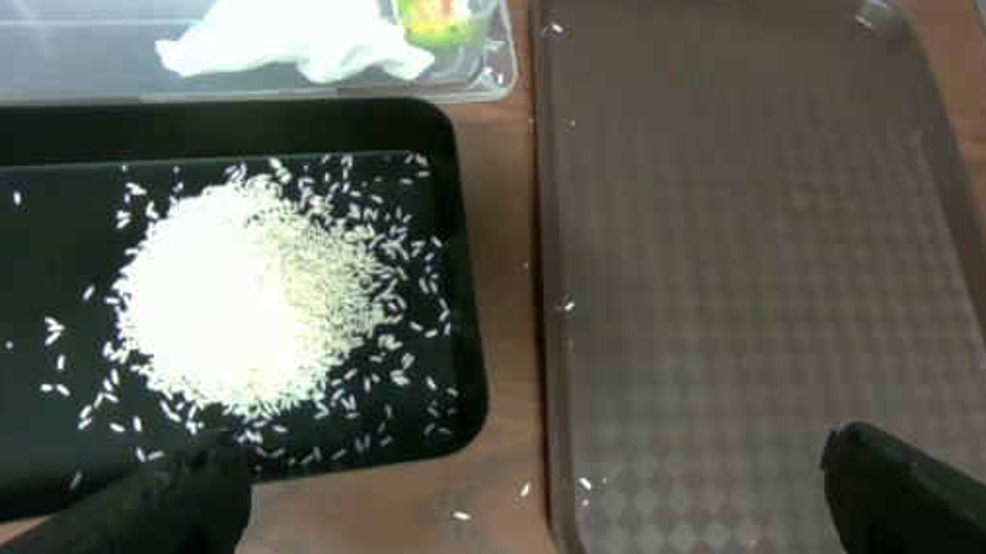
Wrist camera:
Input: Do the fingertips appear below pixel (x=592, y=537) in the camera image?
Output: No.
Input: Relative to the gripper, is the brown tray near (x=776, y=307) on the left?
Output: No
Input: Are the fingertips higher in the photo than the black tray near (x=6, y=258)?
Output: No.
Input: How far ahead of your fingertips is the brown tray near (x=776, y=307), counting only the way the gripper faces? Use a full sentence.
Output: The forward distance from the fingertips along the approach axis to the brown tray near (x=776, y=307) is 10 inches.
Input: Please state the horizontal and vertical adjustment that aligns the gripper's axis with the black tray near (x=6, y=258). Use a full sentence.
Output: The in-plane displacement from the gripper axis to the black tray near (x=6, y=258) amounts to 10 inches left and 3 inches down.
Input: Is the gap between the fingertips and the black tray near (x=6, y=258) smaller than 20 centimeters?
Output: No
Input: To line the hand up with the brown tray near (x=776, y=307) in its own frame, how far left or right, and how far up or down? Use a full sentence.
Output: The sideways and vertical offset from the gripper's axis to the brown tray near (x=776, y=307) is 6 inches right and 5 inches down.
